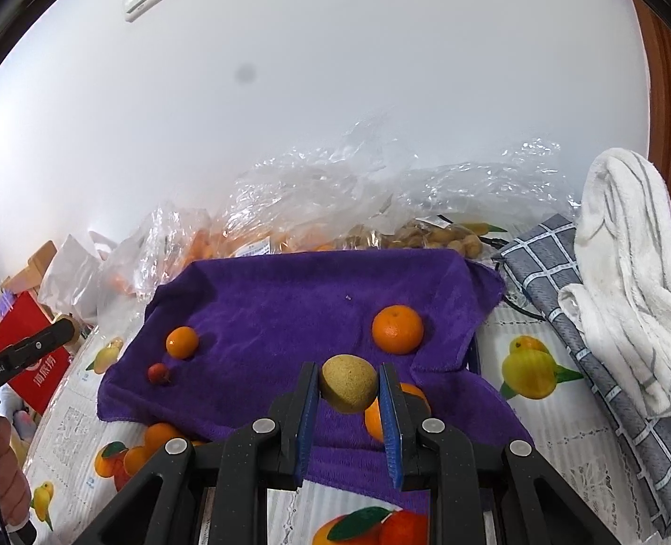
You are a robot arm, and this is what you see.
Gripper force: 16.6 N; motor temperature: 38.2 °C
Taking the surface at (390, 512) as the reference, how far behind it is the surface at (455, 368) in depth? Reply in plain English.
Subtracting the depth of the surface at (390, 512) from that of the surface at (455, 368) gives 57 millimeters.
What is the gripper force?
The gripper force is 16.6 N.
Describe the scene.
A gripper holds a round, yellowish-brown fruit or vegetable over a purple towel on a table with a fruit-print cover. A few orange fruits and a small red one lie on the towel. Clear plastic bags of produce sit behind it against a pale wall, with more cloths on the right.
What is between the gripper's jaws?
A round, yellowish-brown fruit or vegetable.
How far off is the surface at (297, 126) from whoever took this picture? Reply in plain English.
The range from the camera to the surface at (297, 126) is 351 millimeters.
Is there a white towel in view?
Yes, on the right.
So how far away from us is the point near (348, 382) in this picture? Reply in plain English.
Judging by eye, the point near (348, 382) is 104 millimeters from the camera.
